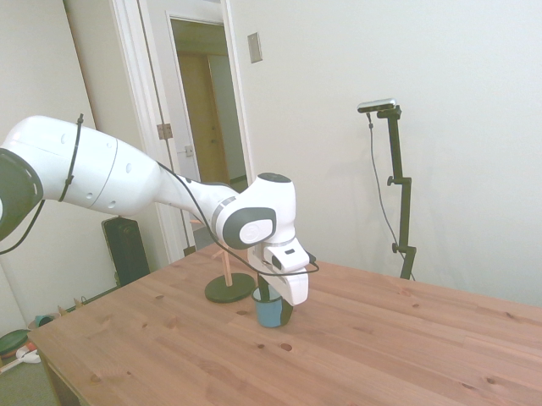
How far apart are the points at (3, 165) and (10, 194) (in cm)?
3.3
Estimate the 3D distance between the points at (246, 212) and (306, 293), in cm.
21.6
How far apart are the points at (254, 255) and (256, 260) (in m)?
0.011
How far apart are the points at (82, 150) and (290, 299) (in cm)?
45.8
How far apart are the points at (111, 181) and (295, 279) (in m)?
0.383
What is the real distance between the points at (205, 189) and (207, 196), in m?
0.016
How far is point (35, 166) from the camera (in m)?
0.396
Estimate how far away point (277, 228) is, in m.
0.660
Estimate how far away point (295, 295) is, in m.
0.665
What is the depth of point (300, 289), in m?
0.668
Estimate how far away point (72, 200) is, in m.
0.443
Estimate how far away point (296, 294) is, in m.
0.667
